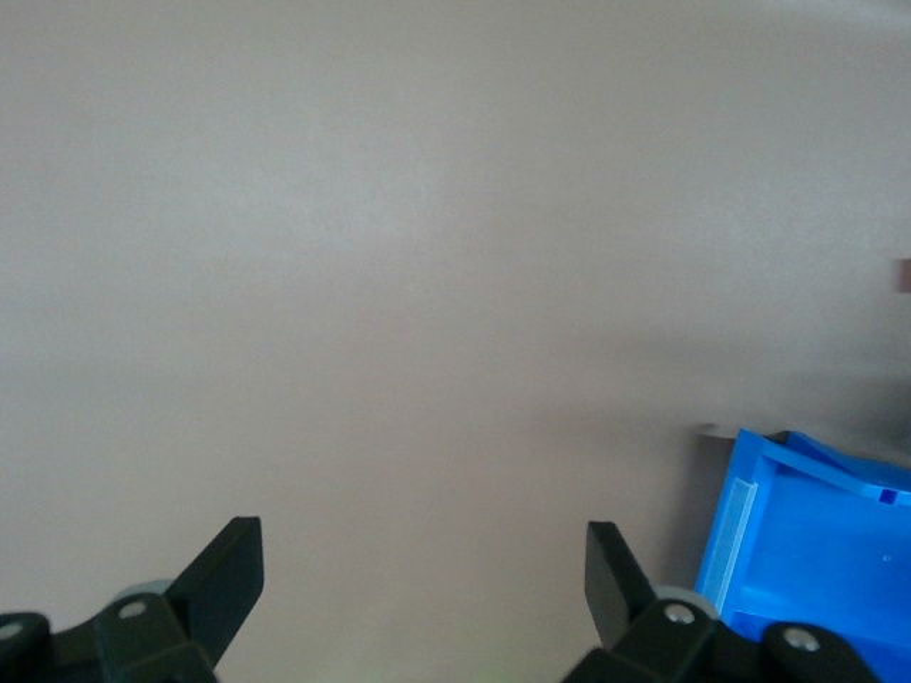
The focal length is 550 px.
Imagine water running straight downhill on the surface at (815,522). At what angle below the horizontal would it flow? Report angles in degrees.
0

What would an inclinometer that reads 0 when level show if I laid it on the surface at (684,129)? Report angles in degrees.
0

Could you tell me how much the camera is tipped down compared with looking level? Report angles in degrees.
80

